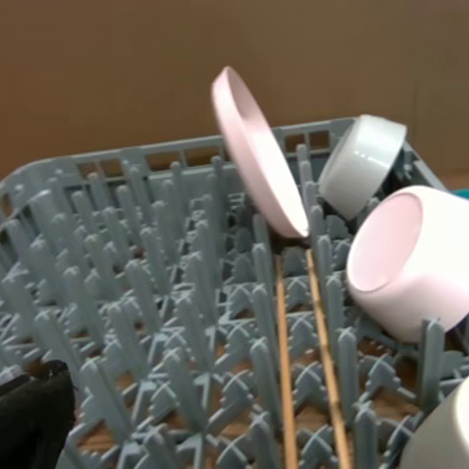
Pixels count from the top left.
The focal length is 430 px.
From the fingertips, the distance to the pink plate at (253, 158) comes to 0.27 m.
